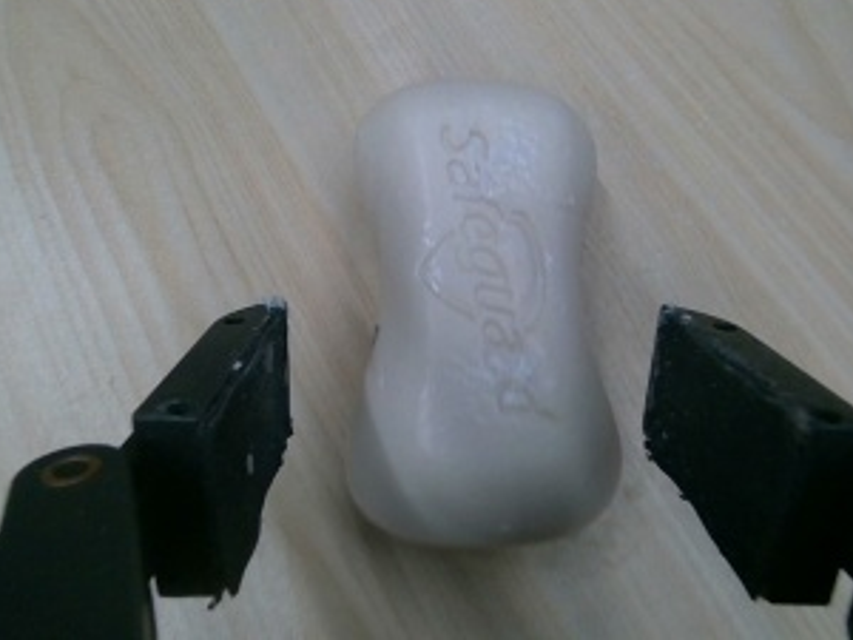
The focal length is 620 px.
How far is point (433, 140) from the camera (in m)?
0.121
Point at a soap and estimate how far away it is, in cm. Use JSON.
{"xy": [481, 467], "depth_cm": 10.6}
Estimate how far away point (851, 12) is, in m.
0.171
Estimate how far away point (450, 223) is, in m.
0.116
